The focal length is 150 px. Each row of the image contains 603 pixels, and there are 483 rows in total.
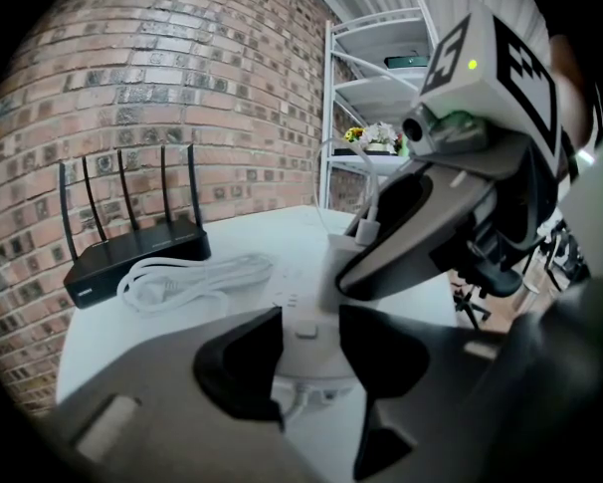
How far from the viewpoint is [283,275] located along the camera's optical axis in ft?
0.681

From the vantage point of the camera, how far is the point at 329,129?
25.80 inches

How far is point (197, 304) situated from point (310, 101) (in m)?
0.896

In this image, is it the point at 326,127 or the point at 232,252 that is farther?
the point at 326,127

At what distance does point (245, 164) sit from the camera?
0.468m

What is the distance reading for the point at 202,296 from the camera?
0.156 meters

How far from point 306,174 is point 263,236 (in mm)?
509

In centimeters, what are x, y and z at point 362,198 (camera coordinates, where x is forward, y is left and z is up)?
(143.4, -62.8, 43.7)

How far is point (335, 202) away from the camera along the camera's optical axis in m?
1.011

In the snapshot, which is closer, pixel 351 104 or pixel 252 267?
pixel 252 267

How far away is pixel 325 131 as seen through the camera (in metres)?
0.653

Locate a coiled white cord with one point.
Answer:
(194, 278)

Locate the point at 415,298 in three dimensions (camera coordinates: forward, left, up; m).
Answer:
(0.165, -0.151, -0.077)

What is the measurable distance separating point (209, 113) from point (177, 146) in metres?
0.142

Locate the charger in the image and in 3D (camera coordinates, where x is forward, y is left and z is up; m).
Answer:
(347, 247), at (0.096, -0.030, -0.004)

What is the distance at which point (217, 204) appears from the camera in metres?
0.440

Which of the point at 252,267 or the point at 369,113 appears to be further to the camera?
the point at 369,113

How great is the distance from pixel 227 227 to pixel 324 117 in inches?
28.33

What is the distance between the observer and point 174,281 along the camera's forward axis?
14.4 cm
